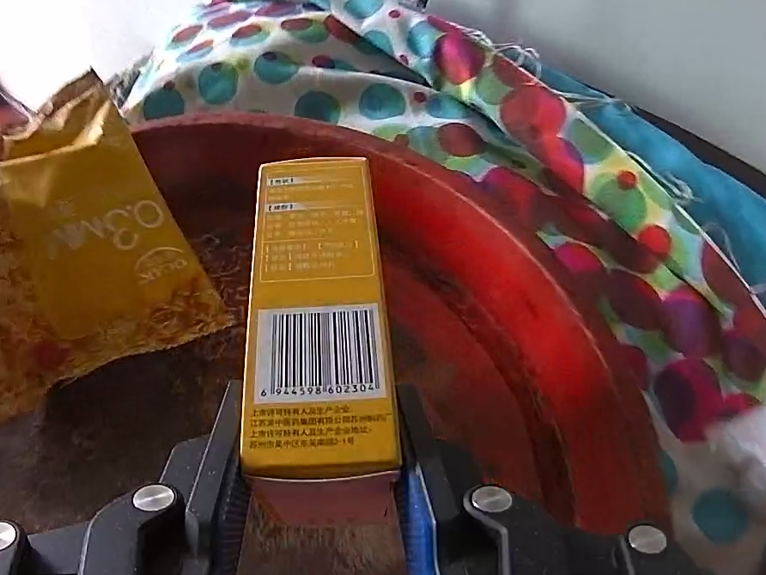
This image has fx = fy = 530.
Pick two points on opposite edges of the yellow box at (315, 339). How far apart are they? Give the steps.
True size ≈ 2.9 cm
Endpoints: (246, 341), (388, 338)
Size in the image = √((388 - 246)² + (341 - 338)²) = 142 px
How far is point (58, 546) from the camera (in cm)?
7.0
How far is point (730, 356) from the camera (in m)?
0.163
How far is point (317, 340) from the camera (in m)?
0.106
